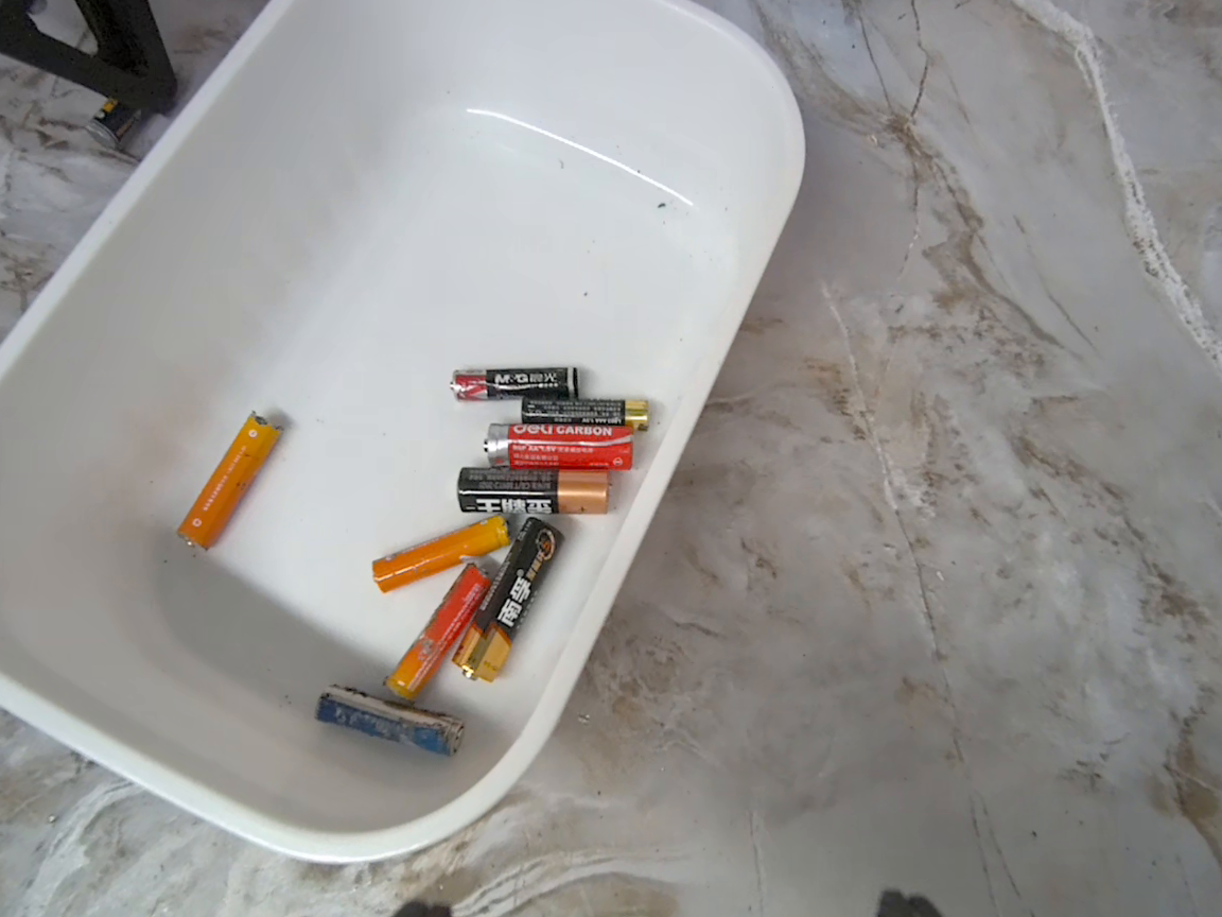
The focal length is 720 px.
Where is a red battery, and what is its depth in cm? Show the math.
Location: (530, 446)
Edge pixels: (485, 445), (632, 448)
Size in pixels = √((632 - 485)² + (448 - 445)²) = 147 px
Physical size ≈ 4.9 cm
Distance = focal length × physical size / size in pixels = 720 × 4.9 / 147 = 24.0 cm
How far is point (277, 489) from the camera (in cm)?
23.8
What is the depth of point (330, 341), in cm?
25.2
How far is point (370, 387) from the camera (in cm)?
24.9
